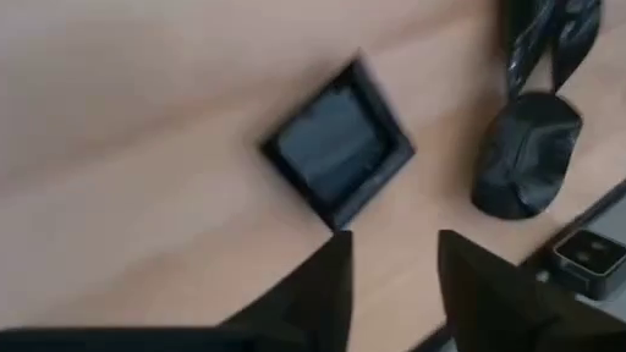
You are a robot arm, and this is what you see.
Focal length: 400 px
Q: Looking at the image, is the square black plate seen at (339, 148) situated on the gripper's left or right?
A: Left
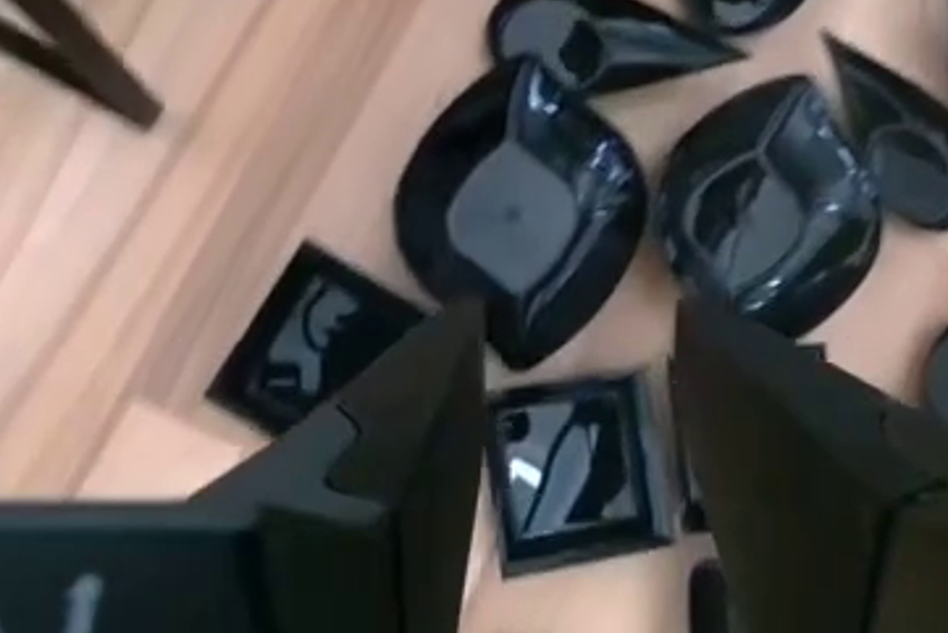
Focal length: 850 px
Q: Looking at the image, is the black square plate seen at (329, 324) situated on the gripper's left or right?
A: Left
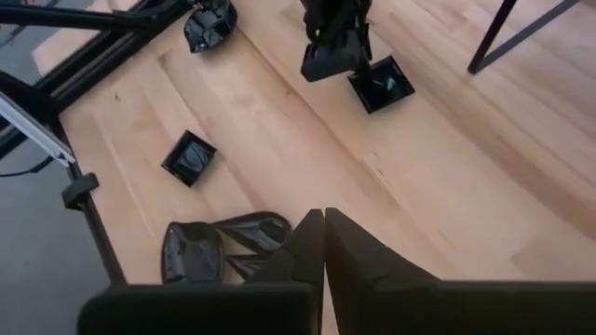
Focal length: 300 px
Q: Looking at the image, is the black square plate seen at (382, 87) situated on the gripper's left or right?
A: Right
